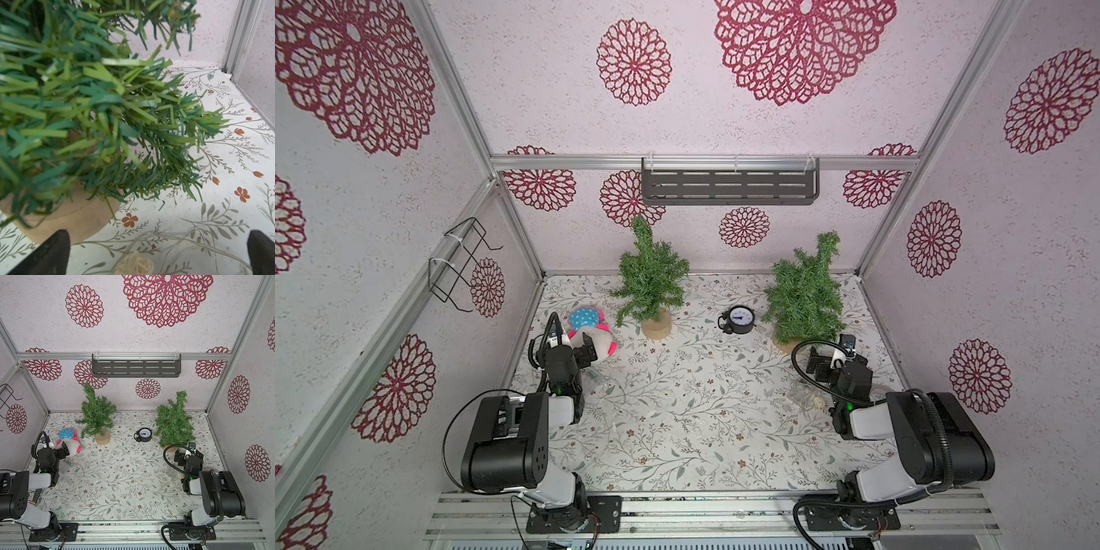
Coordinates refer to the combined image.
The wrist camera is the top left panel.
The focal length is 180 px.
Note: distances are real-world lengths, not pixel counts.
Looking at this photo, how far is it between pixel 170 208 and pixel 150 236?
0.108 feet

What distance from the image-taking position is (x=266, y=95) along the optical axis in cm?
34.2

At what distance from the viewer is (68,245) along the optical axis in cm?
10.2

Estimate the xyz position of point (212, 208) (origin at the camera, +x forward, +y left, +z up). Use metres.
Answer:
(0.189, -0.081, -0.071)

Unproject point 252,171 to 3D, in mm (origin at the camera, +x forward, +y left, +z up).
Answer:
(218, -148, -41)

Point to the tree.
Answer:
(57, 103)

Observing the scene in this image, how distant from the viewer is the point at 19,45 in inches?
3.17

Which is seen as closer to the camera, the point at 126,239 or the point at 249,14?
the point at 126,239

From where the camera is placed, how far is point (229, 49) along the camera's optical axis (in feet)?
1.42

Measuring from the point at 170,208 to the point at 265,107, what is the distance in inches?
11.87

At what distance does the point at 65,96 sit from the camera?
0.269 feet

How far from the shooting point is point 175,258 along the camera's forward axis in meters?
0.16

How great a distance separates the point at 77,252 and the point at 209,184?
150 millimetres

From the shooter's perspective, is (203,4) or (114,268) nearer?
(114,268)

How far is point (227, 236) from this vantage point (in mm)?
168

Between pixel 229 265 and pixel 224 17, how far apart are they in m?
0.47

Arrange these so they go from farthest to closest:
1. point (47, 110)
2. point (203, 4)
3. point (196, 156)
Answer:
point (203, 4) > point (196, 156) > point (47, 110)

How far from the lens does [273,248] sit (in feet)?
0.24
